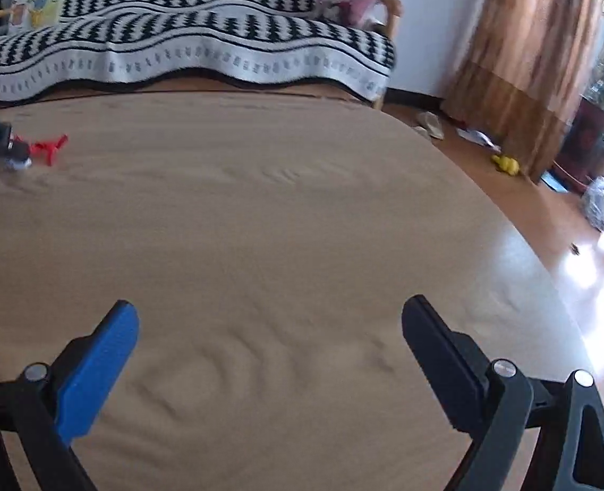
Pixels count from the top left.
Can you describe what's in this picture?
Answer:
Two dark gripper fingers, one with a blue inner face, reach over a mostly bare brown table, with a seat under a black-and-white patterned cover and a brown curtain beyond it.
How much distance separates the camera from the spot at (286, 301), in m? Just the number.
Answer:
0.183
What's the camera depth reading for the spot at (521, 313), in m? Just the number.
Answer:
0.204
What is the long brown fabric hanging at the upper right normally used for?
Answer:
Covering a window or doorway
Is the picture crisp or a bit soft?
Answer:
A bit soft and blurry
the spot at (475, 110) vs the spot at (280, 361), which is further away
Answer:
spot at (475, 110)
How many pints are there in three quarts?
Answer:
Six pints
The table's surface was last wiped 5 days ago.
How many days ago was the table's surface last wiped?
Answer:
It was last wiped 5 days ago.
